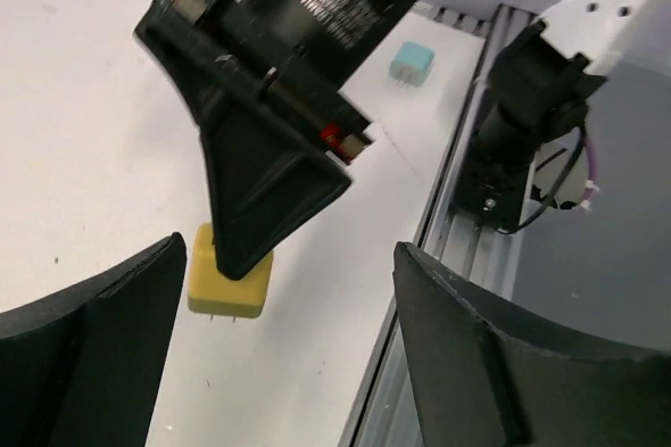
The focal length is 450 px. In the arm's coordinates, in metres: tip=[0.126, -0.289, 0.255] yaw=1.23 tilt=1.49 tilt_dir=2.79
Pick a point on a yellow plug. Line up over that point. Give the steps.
Yellow plug: pixel (213, 295)
Going straight down, the gripper lands at: (271, 393)
Offset right in the image ≈ -0.033 m
Offset up in the image ≈ 0.016 m
Image right, in the arm's axes = (cos(yaw), sin(yaw)) = (cos(1.23), sin(1.23)) = (0.334, 0.942)
Image up, in the arm's axes = (-sin(yaw), cos(yaw)) = (-0.942, 0.334)
Move = offset right × image right + offset up × image up = -0.033 × (0.334, 0.942) + 0.016 × (-0.942, 0.334) = (-0.026, -0.026) m
New position = tip + move = (0.126, -0.289) + (-0.026, -0.026) = (0.100, -0.315) m
Distance to move = √((-0.026)² + (-0.026)²) = 0.037 m
Lined up already (within 0.02 m)? 0.037 ≥ 0.02, so no
